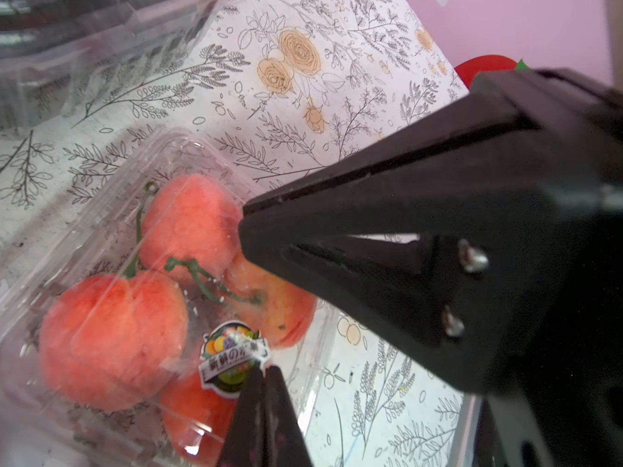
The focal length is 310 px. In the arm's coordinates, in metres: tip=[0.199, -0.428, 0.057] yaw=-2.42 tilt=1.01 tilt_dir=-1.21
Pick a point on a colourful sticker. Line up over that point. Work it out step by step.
Colourful sticker: at (233, 358)
Going straight down, the gripper lands at: (216, 372)
Error right in the picture ≈ -0.012 m, after correcting for the viewing angle (in raw pixels, the point is right of the landing spot)
Error up in the picture ≈ 0.005 m
Picture right, in the arm's axes = (cos(yaw), sin(yaw)) = (cos(-2.42), sin(-2.42)) = (-0.751, -0.661)
Picture up, in the arm's axes = (-sin(yaw), cos(yaw)) = (0.661, -0.751)
Move = error right × picture right + error up × picture up = -0.012 × (-0.751, -0.661) + 0.005 × (0.661, -0.751) = (0.012, 0.004) m
Target = tip + move = (0.199, -0.428) + (0.012, 0.004) = (0.211, -0.424) m
Length of the move = √(0.012² + 0.004²) = 0.013 m
Lined up to begin with (within 0.02 m)? 0.013 < 0.02, so yes
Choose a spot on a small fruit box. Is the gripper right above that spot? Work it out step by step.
Small fruit box: at (142, 298)
Going straight down, the gripper lands at: (216, 372)
Error right in the picture ≈ -0.038 m
Error up in the picture ≈ 0.020 m
Picture right, in the arm's axes = (cos(yaw), sin(yaw)) = (cos(-2.42), sin(-2.42)) = (-0.751, -0.661)
Picture up, in the arm's axes = (-sin(yaw), cos(yaw)) = (0.661, -0.751)
Move = error right × picture right + error up × picture up = -0.038 × (-0.751, -0.661) + 0.020 × (0.661, -0.751) = (0.042, 0.010) m
Target = tip + move = (0.199, -0.428) + (0.042, 0.010) = (0.241, -0.418) m
Length of the move = √(0.042² + 0.010²) = 0.043 m
Lined up (within 0.02 m)? 0.043 ≥ 0.02, so no
